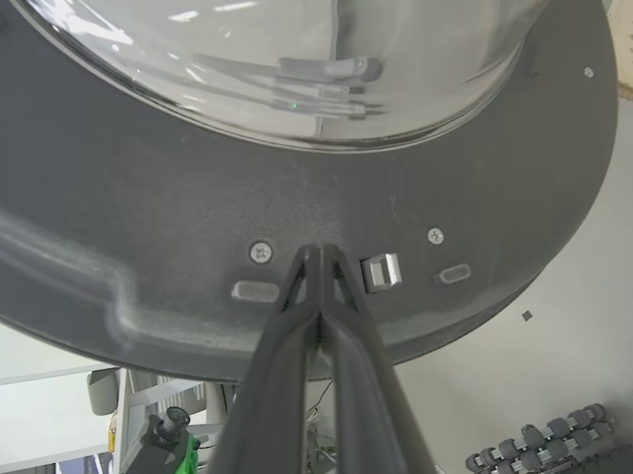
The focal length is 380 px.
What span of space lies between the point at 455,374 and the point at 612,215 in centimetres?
40.3

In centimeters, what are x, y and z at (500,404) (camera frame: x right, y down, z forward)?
(30.8, 28.1, 62.7)

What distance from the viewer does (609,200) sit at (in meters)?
0.50

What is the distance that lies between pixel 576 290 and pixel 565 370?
0.373 ft

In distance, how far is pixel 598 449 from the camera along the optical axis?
46.0cm

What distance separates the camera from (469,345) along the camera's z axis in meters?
0.72

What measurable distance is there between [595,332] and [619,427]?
117 millimetres

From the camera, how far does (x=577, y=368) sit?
1.686 feet

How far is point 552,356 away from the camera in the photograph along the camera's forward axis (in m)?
0.55

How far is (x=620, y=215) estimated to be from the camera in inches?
19.00

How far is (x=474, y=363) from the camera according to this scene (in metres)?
0.69

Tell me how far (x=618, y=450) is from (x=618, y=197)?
31.2cm

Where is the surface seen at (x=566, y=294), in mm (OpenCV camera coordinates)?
(355, 82, 542)

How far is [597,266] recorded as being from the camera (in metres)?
0.50

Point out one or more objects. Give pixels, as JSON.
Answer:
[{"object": "metal latch", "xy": [382, 272]}]
